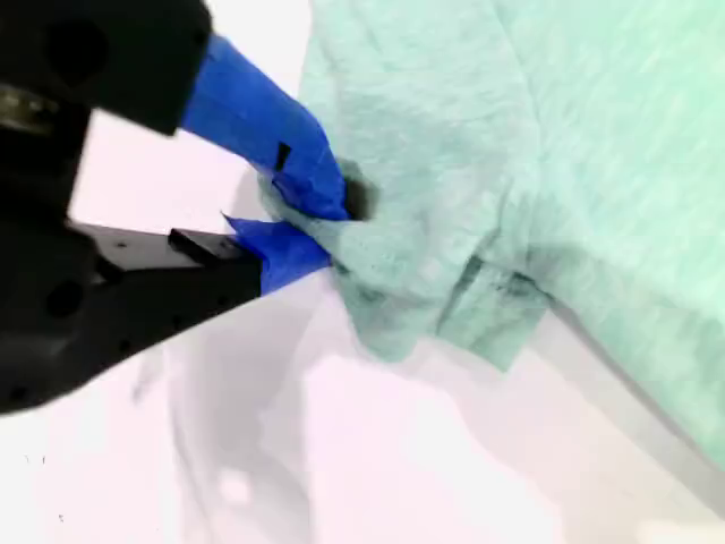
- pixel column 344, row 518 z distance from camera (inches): 4.6
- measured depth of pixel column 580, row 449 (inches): 3.5
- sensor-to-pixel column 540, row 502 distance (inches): 3.5
